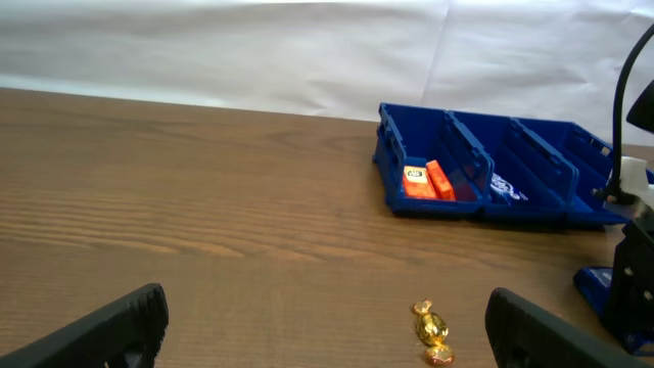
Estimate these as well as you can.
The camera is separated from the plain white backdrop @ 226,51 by 56.7 cm.
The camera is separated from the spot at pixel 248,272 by 30.5 cm.
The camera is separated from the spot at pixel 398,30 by 55.6 cm.
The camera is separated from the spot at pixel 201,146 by 48.2 cm.
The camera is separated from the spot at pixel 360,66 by 58.5 cm.
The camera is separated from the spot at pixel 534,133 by 49.6 cm.
